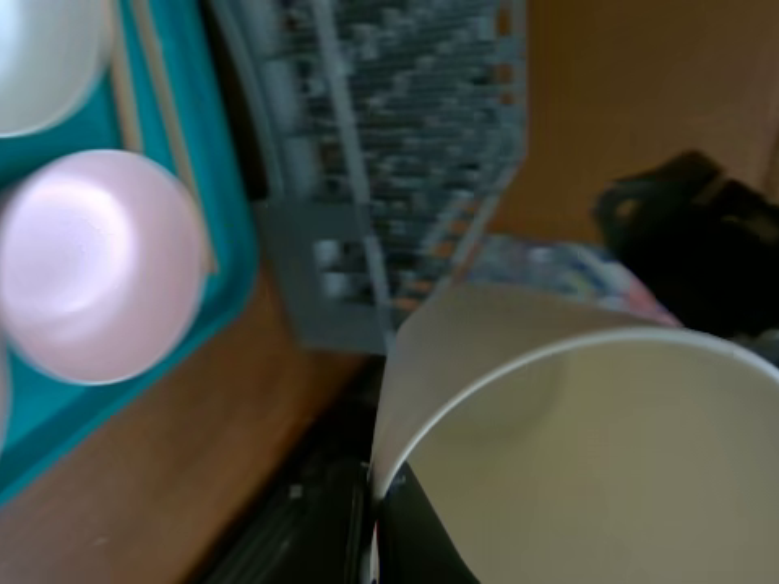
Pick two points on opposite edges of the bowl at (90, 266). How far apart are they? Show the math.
Physical span ≈ 11.4 cm
Edge pixels: (1, 324), (196, 207)
Span in the image = √((196 − 1)² + (324 − 207)²) = 227 px
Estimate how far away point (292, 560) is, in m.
0.06
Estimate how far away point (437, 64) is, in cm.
60.3
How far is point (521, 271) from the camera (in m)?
0.99
